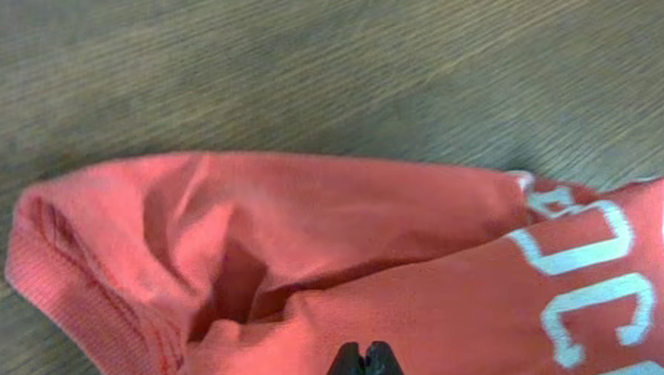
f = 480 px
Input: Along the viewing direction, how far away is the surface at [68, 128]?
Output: 15.7cm
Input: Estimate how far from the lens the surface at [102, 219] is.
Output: 14.6cm
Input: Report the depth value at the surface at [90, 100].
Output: 16.0cm
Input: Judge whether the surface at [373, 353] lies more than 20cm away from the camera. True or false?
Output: false
